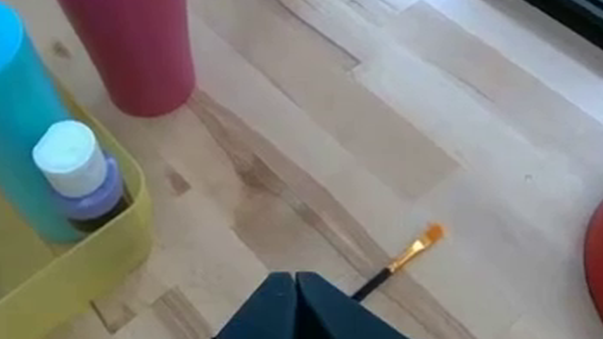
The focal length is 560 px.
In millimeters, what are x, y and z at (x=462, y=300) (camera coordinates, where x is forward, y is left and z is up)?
(303, -84, -69)

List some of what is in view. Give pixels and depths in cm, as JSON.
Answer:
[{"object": "smaller bottle", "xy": [76, 177], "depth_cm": 22.5}]

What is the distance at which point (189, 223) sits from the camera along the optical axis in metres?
0.32

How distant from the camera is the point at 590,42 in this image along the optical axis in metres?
0.40

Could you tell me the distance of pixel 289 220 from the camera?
1.068ft

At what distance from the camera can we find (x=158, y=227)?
32.0 centimetres

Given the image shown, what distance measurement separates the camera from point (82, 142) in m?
0.23

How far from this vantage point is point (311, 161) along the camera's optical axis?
34.7cm

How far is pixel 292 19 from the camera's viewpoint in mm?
410

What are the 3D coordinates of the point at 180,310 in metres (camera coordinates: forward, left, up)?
(0.295, 0.065, -0.076)

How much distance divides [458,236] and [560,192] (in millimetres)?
68

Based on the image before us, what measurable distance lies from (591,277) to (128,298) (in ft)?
0.81

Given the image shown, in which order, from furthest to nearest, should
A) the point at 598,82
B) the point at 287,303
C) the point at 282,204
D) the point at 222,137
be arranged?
the point at 598,82 → the point at 222,137 → the point at 282,204 → the point at 287,303

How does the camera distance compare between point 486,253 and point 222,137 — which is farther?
point 222,137

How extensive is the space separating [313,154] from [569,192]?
149 millimetres

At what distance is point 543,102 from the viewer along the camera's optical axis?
1.223 ft

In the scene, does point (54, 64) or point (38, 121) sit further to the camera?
point (54, 64)

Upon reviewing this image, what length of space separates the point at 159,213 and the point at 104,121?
0.08 metres
